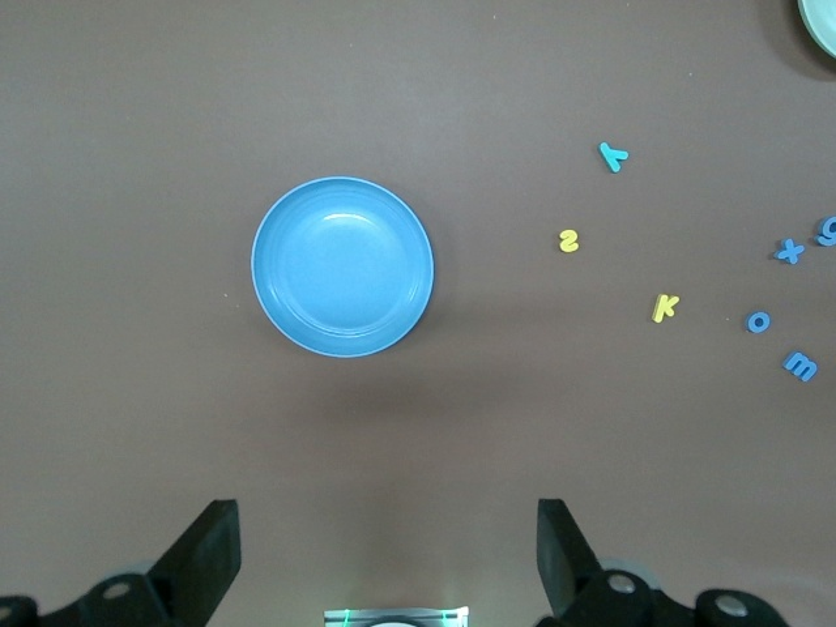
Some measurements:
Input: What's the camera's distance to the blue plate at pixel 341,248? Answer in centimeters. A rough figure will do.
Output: Maybe 56cm.
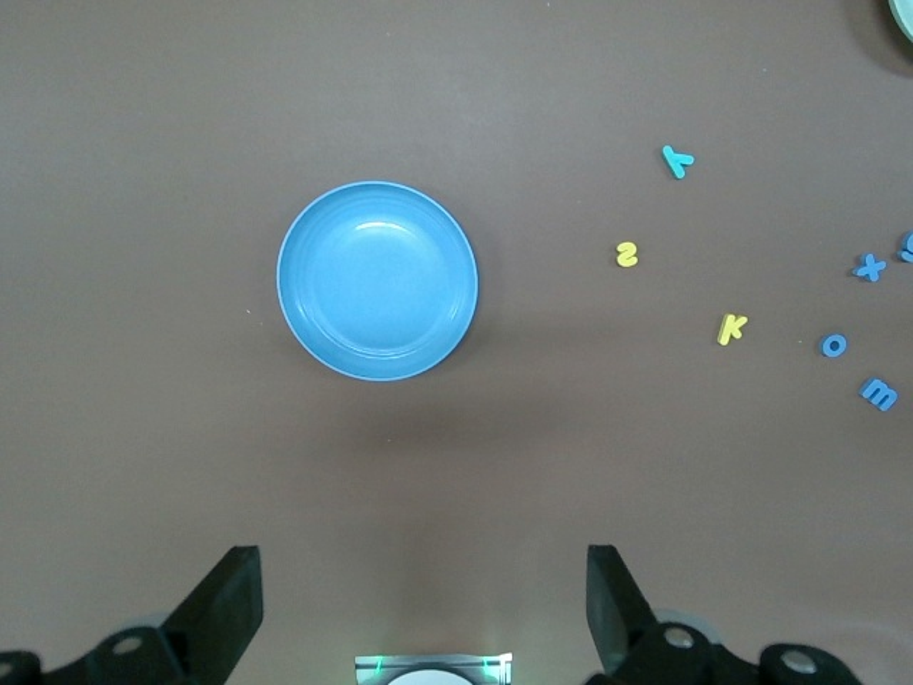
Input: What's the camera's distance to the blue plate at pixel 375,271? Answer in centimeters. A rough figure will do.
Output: Maybe 56cm.
